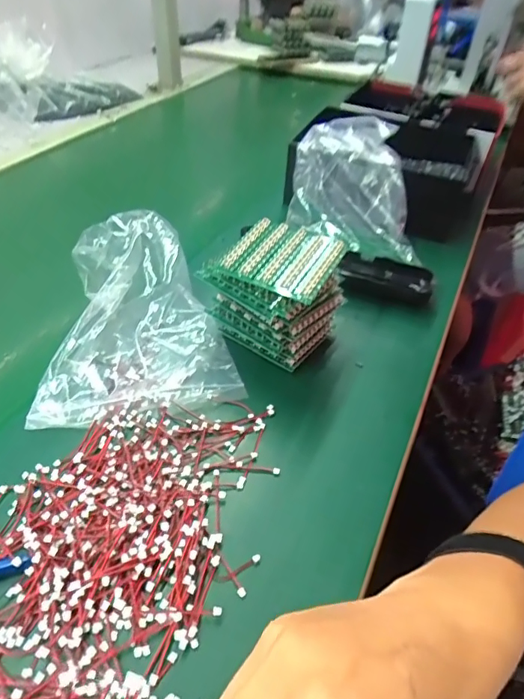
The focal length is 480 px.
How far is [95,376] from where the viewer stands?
0.417 metres

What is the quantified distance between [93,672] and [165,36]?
1158 mm

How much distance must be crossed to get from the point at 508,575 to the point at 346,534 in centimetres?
13.9

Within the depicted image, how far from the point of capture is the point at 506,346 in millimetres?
1252

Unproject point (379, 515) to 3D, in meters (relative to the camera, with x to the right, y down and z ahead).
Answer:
(0.089, 0.125, 0.363)

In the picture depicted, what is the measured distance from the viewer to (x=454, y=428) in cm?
85.8

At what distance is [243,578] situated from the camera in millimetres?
312

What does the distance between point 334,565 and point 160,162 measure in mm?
1141

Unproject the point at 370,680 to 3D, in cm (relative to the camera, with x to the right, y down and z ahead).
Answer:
(3.6, 10.9, 15.8)

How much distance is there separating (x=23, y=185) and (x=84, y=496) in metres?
0.659

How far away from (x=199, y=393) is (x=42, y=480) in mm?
140

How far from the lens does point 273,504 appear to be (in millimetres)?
355

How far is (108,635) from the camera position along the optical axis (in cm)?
28.2

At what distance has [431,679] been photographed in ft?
0.552

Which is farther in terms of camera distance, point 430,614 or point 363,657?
point 430,614

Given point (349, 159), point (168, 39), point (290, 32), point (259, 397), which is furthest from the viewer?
point (290, 32)

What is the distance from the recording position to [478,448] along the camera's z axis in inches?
32.81

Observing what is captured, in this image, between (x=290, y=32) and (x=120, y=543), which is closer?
(x=120, y=543)

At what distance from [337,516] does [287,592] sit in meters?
0.070

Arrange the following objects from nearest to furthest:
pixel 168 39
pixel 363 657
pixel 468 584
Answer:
pixel 363 657, pixel 468 584, pixel 168 39

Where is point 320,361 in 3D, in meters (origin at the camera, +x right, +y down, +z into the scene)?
(0.056, 0.012, 0.468)

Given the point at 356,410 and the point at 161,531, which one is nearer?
the point at 161,531

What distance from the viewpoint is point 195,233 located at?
143.5 centimetres
